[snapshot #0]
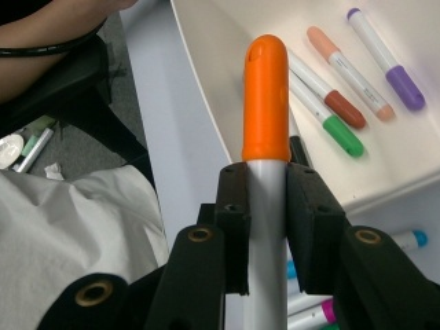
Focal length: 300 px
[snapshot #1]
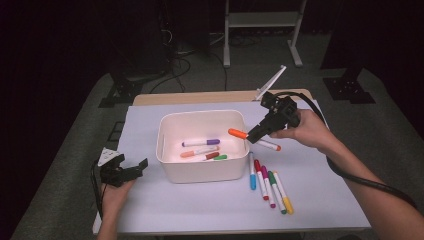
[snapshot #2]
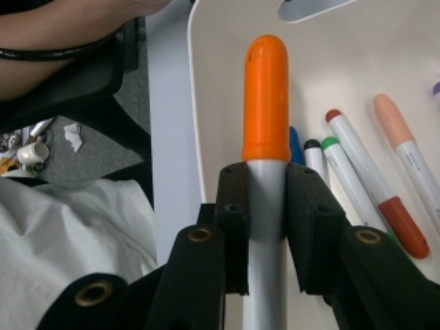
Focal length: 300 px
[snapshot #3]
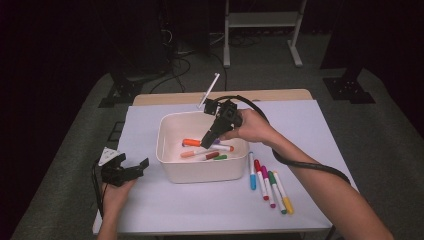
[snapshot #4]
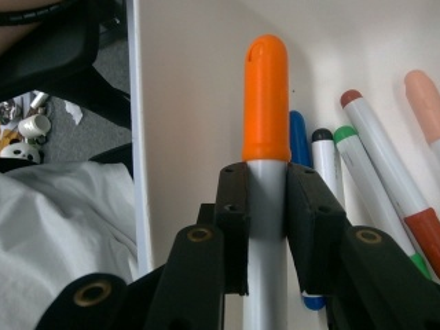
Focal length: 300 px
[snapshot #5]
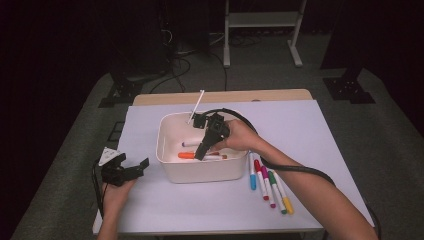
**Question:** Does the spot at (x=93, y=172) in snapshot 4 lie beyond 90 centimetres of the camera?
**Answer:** no

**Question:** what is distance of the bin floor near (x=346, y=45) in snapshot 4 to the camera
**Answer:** Estimated at 20.2 centimetres.

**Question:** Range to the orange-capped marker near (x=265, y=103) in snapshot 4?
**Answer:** Depth: 10.2 centimetres.

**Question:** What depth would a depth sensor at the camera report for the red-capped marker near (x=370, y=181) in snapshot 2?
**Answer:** Close to 22.8 centimetres.

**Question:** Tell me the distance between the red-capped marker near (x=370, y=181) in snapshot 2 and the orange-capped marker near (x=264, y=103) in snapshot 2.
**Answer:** It comes to 16.4 centimetres.

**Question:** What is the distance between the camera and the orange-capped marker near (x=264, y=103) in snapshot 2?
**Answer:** Roughly 10.5 centimetres from the viewpoint.

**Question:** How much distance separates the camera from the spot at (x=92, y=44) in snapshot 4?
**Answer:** The spot at (x=92, y=44) in snapshot 4 sits about 30.4 centimetres away.

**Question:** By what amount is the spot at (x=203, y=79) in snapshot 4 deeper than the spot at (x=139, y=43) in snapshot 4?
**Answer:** Looks like 2.9 centimetres.

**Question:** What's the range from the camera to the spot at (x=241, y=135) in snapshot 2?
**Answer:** I'd estimate 19.1 centimetres.

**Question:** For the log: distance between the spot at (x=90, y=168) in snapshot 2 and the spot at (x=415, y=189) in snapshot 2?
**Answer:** ~126.8 centimetres

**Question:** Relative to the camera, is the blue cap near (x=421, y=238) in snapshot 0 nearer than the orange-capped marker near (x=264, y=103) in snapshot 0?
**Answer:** no

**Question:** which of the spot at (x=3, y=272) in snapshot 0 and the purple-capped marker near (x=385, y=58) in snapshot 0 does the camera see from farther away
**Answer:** The farther one is the spot at (x=3, y=272) in snapshot 0.

